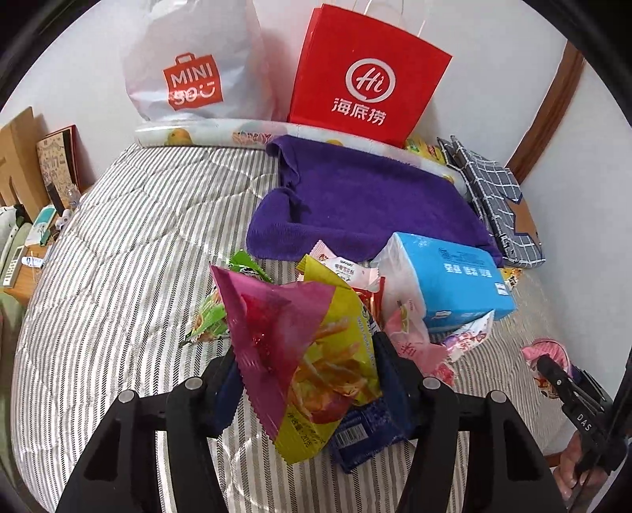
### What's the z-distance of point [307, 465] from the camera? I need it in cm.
13.2 cm from the camera.

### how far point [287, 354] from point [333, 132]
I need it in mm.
362 mm

